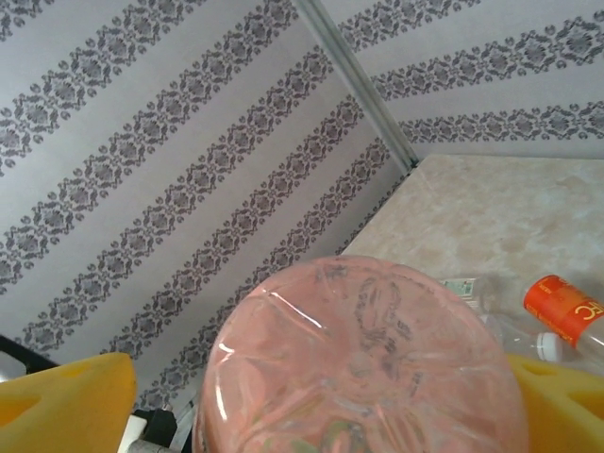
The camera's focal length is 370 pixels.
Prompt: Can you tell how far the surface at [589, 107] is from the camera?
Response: The surface at [589, 107] sits about 55.8 cm away.

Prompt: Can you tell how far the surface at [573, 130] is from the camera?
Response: The surface at [573, 130] sits about 60.5 cm away.

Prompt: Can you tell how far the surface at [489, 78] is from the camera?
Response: The surface at [489, 78] sits about 64.2 cm away.

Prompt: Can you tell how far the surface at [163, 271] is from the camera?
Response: The surface at [163, 271] sits about 76.3 cm away.

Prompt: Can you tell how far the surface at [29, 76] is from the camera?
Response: The surface at [29, 76] sits about 60.3 cm away.

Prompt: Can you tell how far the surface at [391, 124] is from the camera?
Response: The surface at [391, 124] sits about 92.4 cm away.

